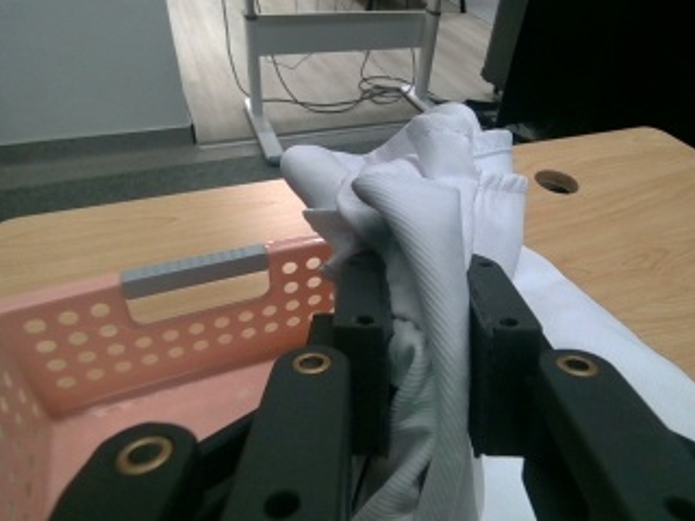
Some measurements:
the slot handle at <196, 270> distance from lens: 0.269 m
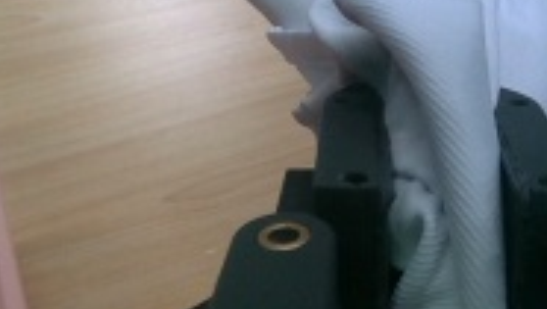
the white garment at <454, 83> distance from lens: 0.085 m
